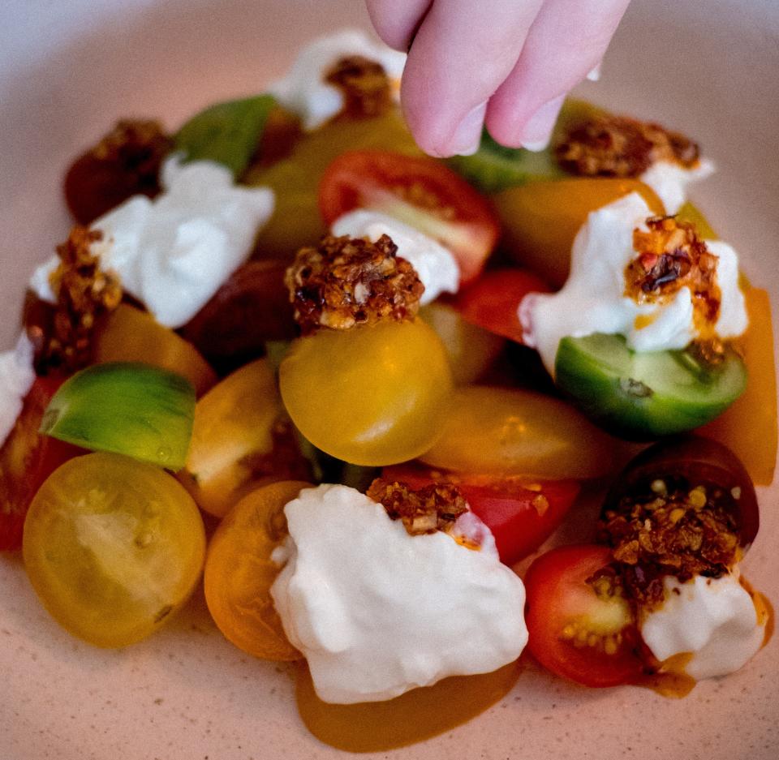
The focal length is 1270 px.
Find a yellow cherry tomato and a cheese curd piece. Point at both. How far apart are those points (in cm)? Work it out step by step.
Yellow cherry tomato: at (518, 437), depth ≈ 20.8 cm
Cheese curd piece: at (390, 599), depth ≈ 19.3 cm
Difference across the image ≈ 3.2 cm
Depth difference = 20.8 - 19.3 = 1.5 cm
Distance = √(difference across the image² + depth difference²) = √(3.2² + 1.5²) = 3.5 cm
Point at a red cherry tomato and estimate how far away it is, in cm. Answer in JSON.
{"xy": [504, 504], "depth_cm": 20.2}
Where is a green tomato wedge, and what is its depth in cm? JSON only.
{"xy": [645, 384], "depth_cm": 20.3}
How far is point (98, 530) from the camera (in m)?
0.200
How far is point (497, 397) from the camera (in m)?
0.214
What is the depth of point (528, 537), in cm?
20.6
